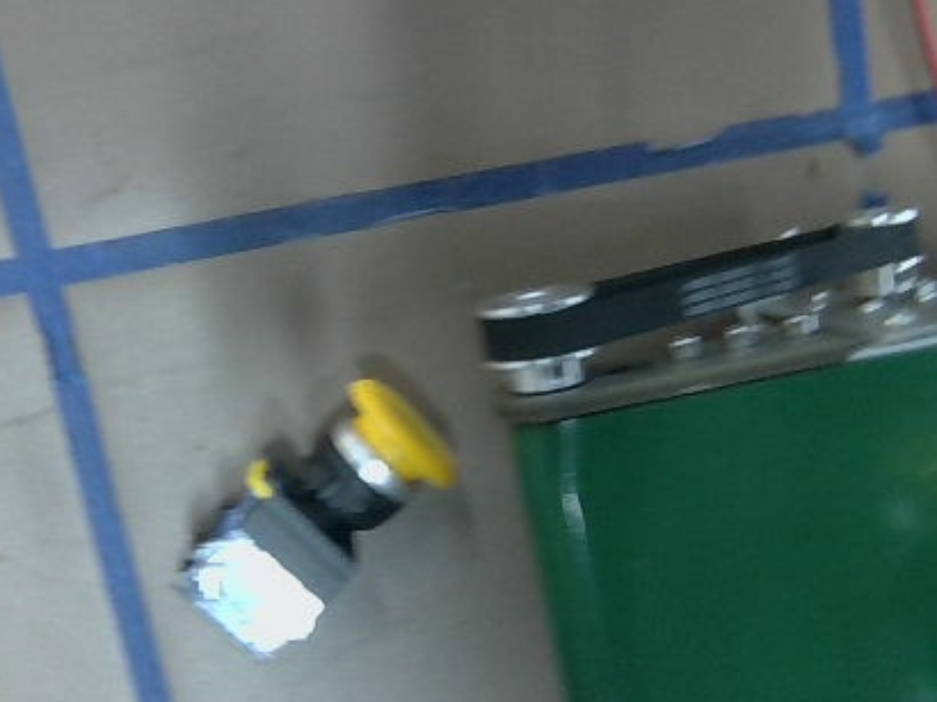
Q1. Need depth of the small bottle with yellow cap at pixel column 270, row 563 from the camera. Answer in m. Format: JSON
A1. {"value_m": 0.288}

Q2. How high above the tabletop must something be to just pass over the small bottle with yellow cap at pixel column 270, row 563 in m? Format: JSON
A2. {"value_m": 0.034}

